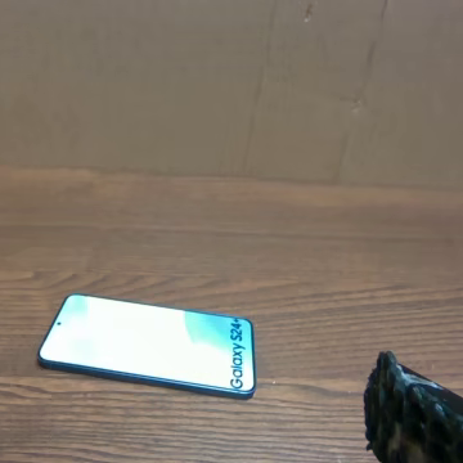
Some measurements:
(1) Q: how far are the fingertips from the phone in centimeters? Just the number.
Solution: 23.2
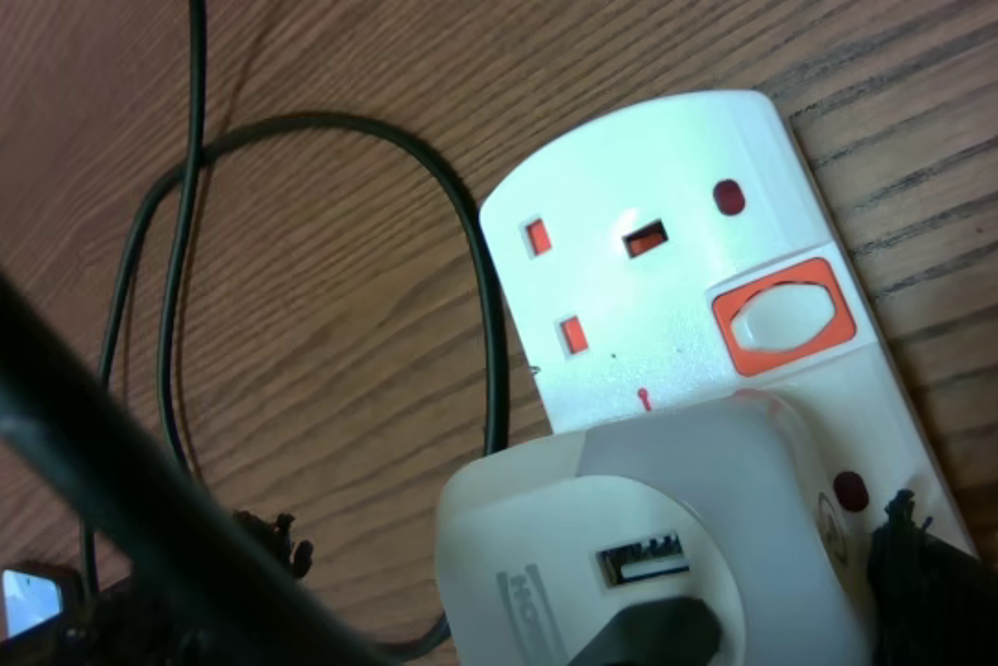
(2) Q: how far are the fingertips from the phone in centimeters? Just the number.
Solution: 35.5
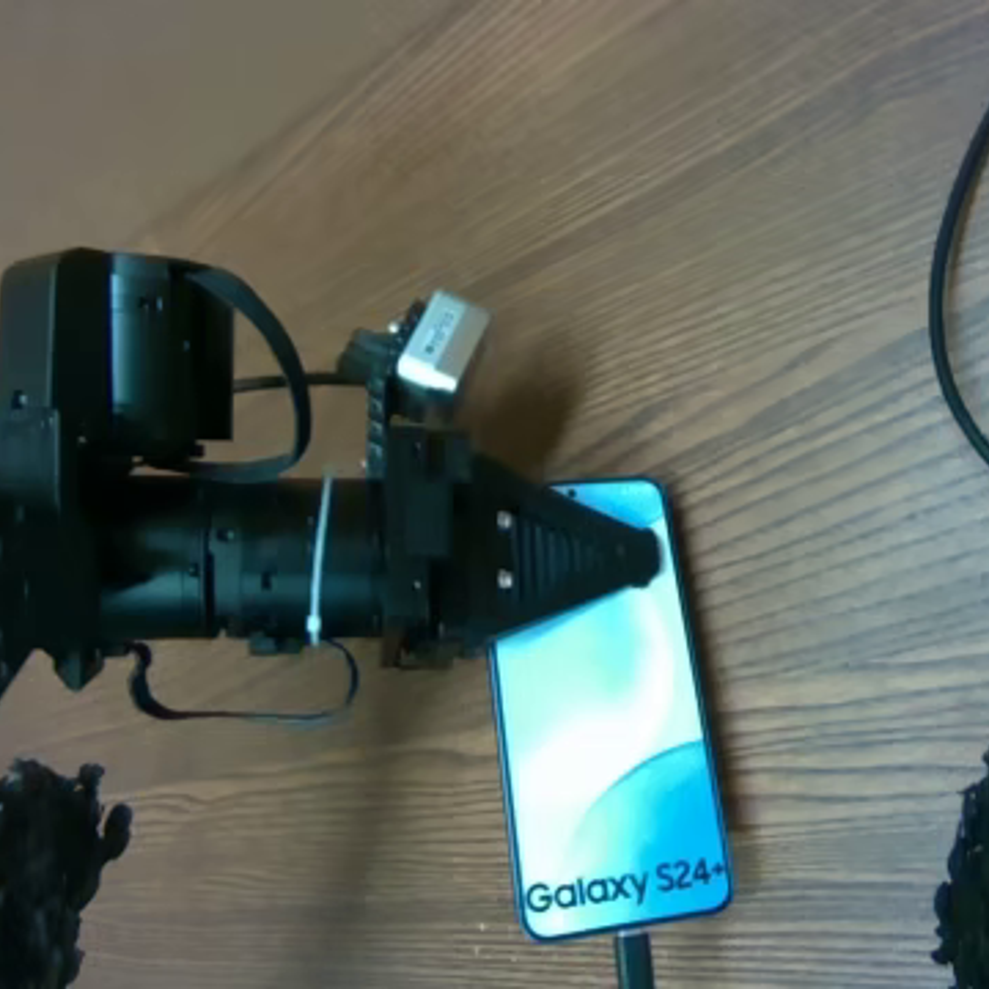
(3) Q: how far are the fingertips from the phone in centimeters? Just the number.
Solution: 22.6
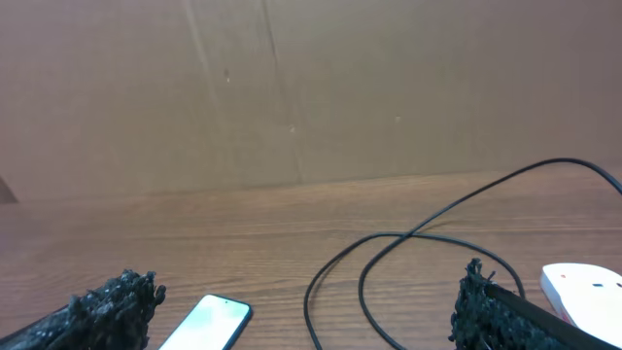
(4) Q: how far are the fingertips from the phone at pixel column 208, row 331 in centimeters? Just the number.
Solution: 31.3
